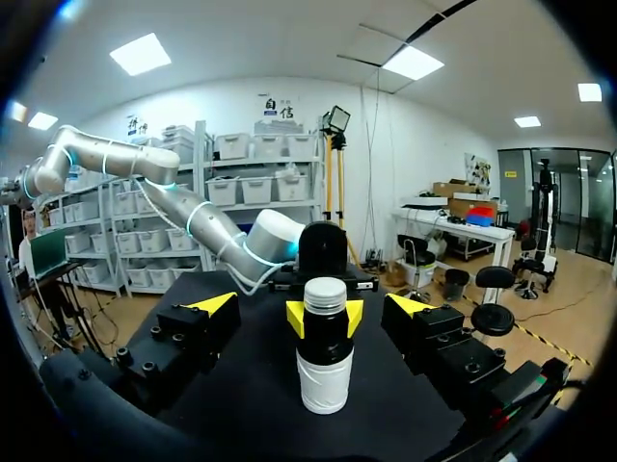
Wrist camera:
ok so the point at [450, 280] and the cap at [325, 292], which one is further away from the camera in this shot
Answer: point at [450, 280]
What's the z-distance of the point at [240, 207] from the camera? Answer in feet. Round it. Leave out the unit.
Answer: 6
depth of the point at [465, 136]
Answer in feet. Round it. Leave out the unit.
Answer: 9
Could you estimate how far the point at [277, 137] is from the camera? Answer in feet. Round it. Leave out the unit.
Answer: 6
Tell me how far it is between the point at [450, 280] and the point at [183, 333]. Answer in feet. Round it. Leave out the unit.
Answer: 7
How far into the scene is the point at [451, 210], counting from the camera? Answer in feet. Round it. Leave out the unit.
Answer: 8
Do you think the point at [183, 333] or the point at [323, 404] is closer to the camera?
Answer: point at [183, 333]
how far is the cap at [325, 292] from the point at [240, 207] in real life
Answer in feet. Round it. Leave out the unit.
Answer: 6
